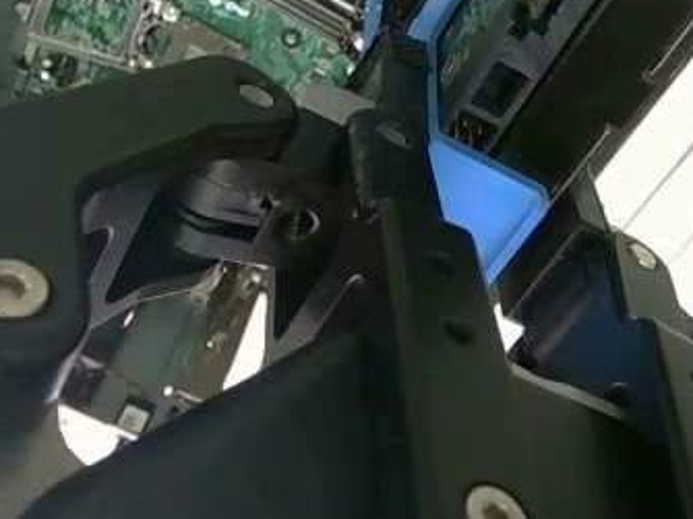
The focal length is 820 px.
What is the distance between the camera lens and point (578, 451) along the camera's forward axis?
83 millimetres

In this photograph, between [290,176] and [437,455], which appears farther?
[290,176]

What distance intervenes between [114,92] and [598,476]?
0.067 m

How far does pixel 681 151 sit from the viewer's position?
0.468 metres

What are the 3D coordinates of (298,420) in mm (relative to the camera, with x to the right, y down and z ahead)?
(-4, 14, 75)

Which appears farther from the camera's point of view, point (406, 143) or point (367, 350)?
point (406, 143)

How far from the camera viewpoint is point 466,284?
0.287 feet

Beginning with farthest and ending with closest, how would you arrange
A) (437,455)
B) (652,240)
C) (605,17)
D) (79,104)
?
(652,240), (605,17), (79,104), (437,455)

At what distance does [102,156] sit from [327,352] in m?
0.031

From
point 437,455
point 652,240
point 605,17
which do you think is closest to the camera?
point 437,455

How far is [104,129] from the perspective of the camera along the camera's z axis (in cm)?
9.0

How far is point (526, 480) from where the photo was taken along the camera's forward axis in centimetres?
6.9

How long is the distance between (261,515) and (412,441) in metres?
0.013

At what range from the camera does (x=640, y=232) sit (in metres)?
0.504

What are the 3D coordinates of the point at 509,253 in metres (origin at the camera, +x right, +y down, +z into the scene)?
(0.025, -0.001, 0.124)

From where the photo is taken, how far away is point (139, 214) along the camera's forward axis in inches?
3.92

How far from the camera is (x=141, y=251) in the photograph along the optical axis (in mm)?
105

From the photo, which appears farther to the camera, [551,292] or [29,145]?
[551,292]

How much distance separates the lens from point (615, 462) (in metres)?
0.085

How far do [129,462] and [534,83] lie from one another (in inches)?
3.22

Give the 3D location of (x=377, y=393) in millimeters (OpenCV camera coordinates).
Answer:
(3, 12, 77)

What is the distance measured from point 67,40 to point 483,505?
1.479ft
